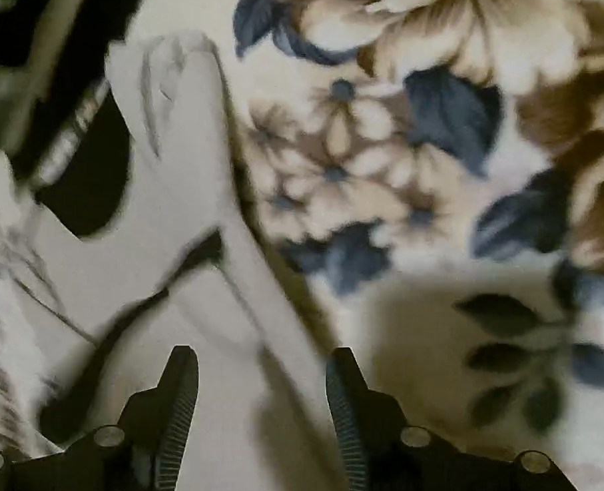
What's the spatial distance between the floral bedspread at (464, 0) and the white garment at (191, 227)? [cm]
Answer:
20.1
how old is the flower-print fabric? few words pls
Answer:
can't tell from a photo
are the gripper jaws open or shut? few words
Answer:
open, with a gap between
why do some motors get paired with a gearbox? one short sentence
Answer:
A gearbox trades speed for torque so the motor can drive heavier loads.
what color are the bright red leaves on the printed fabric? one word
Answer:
Blue
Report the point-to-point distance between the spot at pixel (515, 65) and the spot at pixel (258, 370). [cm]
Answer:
20.7
